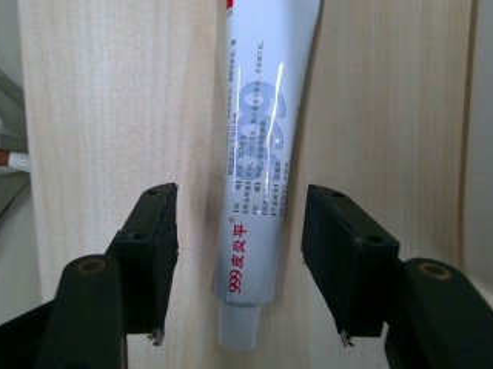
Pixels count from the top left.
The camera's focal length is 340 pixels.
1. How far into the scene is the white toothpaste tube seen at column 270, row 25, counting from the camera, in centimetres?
Approximately 11.0 cm.
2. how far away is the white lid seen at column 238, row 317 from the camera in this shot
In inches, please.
It's 4.4 in away.
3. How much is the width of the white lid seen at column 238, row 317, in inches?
About 0.5 in, judging by the image.
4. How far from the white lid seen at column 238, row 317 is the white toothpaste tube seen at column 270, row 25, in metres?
Estimated: 0.098 m.
